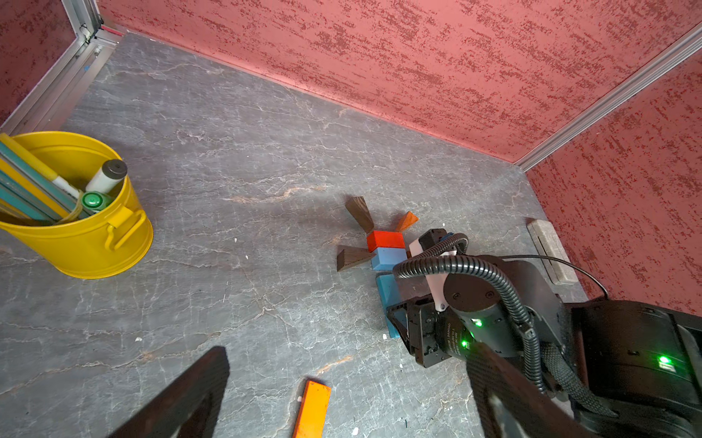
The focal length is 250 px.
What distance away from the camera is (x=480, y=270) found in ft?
0.525

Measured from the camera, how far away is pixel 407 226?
0.469 meters

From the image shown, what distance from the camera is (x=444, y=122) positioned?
714 mm

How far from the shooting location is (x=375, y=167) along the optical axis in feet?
1.810

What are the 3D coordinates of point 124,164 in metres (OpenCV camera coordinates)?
(-0.197, -0.043, 0.216)

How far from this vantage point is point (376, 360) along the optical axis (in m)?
0.355

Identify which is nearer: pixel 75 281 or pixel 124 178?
pixel 124 178

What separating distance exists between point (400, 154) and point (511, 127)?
0.406m

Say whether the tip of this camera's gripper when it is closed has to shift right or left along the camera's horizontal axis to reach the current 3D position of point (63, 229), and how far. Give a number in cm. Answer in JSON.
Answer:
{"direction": "left", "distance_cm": 22.5}

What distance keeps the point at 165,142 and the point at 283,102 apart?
9.52 inches

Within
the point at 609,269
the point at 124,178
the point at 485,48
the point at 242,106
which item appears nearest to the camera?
the point at 124,178

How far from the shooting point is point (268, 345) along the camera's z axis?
30.8 centimetres

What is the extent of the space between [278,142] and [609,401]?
50.2cm

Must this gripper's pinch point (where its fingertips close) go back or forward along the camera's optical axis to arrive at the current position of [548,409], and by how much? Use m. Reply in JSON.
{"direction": "back", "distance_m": 0.032}

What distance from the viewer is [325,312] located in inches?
14.07

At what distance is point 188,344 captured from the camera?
10.93 inches

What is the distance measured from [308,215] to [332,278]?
108 millimetres

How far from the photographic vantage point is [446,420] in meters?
0.355

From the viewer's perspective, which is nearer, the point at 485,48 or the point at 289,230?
the point at 289,230

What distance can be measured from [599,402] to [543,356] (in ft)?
0.128

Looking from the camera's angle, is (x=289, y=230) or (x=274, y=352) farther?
(x=289, y=230)

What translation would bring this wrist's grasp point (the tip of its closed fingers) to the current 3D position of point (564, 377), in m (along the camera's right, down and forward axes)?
(0.159, 0.060, 0.085)

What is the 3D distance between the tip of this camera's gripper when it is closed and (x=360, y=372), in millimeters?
286

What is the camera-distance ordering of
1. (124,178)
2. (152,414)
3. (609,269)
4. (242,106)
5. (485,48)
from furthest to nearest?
(609,269) → (485,48) → (242,106) → (124,178) → (152,414)

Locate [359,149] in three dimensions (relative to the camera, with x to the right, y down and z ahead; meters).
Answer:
(0.024, -0.144, 0.557)

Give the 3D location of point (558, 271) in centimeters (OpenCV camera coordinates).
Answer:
(52.2, 12.6, 61.2)

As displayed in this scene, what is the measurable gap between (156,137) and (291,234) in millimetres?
247
